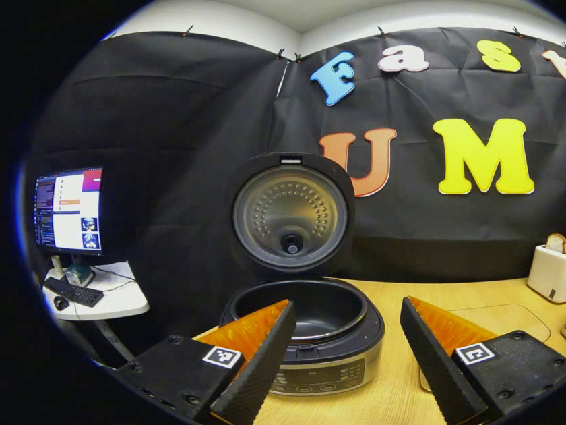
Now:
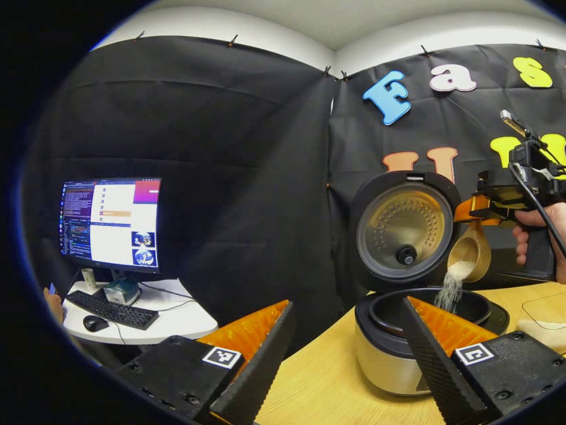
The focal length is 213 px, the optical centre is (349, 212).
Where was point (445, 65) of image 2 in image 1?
[399, 45]
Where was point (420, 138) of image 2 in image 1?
[360, 119]
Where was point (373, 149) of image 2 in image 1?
[312, 130]
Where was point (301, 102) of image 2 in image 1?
[247, 84]
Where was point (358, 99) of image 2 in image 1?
[305, 80]
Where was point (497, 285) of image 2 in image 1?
[431, 278]
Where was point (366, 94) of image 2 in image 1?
[314, 75]
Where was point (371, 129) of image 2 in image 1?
[313, 110]
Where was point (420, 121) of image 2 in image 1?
[363, 102]
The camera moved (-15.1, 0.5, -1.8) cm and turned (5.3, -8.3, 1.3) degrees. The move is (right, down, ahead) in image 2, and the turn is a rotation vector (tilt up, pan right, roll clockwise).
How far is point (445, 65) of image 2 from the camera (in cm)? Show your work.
Same point in image 1: (399, 45)
Lens distortion: too large to triangulate
Estimated depth ≈ 70.5 cm
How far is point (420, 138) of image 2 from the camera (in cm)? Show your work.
Same point in image 1: (360, 119)
Lens distortion: too large to triangulate
Estimated depth ≈ 81.2 cm
